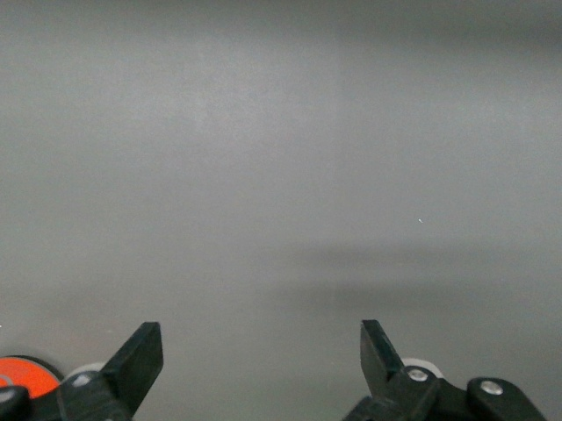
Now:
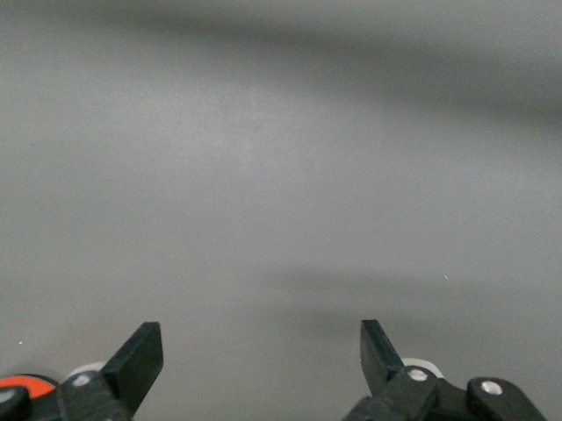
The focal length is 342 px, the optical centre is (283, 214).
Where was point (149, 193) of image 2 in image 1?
[105, 163]
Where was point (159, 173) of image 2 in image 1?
[112, 141]
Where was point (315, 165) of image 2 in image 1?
[272, 116]
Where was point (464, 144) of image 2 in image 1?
[428, 77]
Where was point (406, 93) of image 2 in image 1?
[361, 28]
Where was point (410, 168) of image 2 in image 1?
[373, 109]
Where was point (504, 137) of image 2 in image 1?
[470, 65]
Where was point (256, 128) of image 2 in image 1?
[207, 83]
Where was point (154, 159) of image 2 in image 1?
[106, 126]
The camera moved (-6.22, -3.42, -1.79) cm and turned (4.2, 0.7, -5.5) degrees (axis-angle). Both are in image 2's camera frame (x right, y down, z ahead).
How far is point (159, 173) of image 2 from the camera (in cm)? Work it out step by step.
Same point in image 1: (112, 141)
Lens distortion: small
Corrected for the turn = (112, 141) rotated by (-4.2, -0.7, 5.5) degrees = (116, 150)
Disparity in x = 116 - 159 = -43 px
Pixels from centre = 116 - 283 = -167 px
Depth = (focal length * move right - pixels from centre * move ahead) / disparity = (342 * (-6.22) - (-167) * (-1.79)) / (-43) = (-2127.24 - 298.93) / (-43) = -2426.17 / (-43) = 56.4 cm
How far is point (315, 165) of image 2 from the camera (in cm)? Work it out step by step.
Same point in image 1: (272, 116)
Lens distortion: small
Corrected for the turn = (272, 116) rotated by (-4.2, -0.7, 5.5) degrees = (276, 142)
Disparity in x = 276 - 315 = -39 px
Pixels from centre = 276 - 283 = -7 px
Depth = (focal length * move right - pixels from centre * move ahead) / disparity = (342 * (-6.22) - (-7) * (-1.79)) / (-39) = (-2127.24 - 12.53) / (-39) = -2139.77 / (-39) = 54.9 cm
